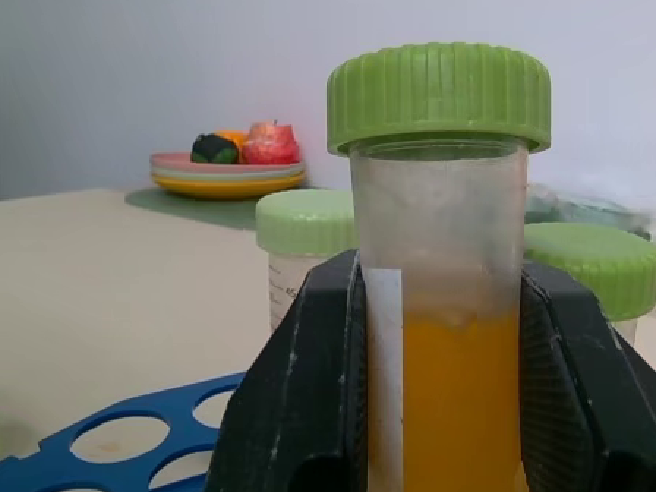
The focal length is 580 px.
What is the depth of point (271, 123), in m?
0.799
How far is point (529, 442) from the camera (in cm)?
8.0
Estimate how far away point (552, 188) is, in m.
0.640
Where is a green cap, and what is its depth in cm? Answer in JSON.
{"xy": [418, 88], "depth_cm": 7.3}
